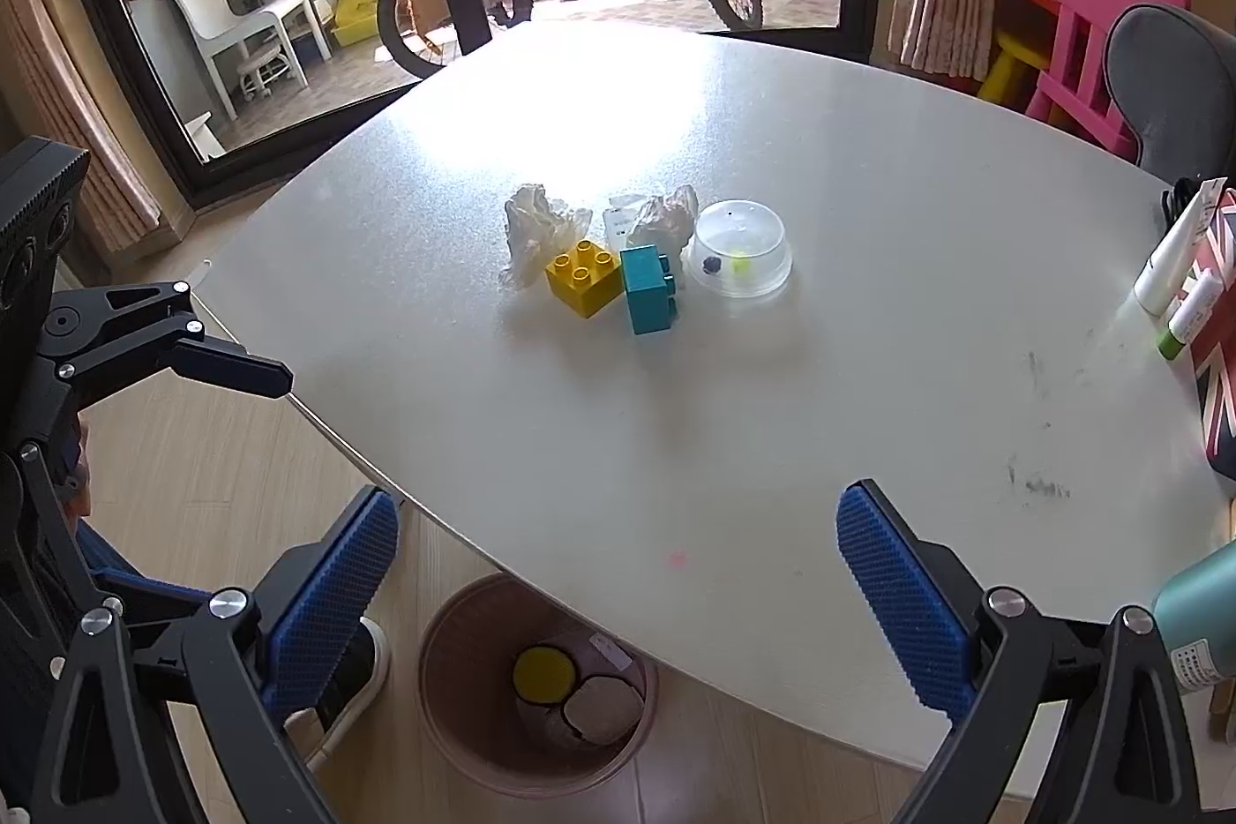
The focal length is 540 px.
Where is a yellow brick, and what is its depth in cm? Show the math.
Pixel: (587, 280)
Endpoints: (559, 297), (615, 255)
Size in the image = √((615 − 559)² + (297 − 255)²) = 70 px
Actual size ≈ 3.8 cm
Distance from the camera = focal length × actual size / size in the image = 540 × 3.8 / 70 = 29.3 cm
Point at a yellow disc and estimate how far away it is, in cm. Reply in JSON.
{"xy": [543, 673], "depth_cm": 53.2}
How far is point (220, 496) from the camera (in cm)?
75.1
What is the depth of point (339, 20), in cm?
223.9
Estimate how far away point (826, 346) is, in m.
0.258
